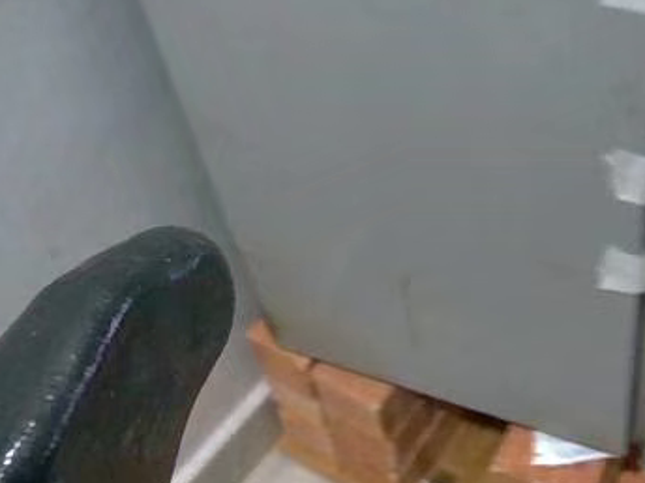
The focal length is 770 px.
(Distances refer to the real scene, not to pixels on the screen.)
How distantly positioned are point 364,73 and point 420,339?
0.903 ft

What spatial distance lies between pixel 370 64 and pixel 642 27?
0.628ft

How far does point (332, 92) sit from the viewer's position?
553 mm

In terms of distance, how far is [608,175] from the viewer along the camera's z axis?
0.455m

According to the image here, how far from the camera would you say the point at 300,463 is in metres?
1.032

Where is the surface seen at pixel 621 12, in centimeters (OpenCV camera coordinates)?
(15.6, -12.0, 37.9)

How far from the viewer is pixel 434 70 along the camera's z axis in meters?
0.484

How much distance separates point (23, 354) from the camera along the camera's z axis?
0.233ft

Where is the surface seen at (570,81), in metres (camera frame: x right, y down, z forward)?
(0.144, -0.093, 0.425)

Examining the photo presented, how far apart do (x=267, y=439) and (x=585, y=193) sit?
68.7cm

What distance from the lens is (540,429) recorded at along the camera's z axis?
68.3 cm

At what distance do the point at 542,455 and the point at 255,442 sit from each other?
0.448m

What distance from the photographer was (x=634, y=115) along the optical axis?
0.416 m

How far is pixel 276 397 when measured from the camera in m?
0.928

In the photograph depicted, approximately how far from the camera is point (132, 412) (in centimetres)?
7.7

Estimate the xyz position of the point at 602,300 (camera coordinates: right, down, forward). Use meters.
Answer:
(0.203, 0.043, 0.532)
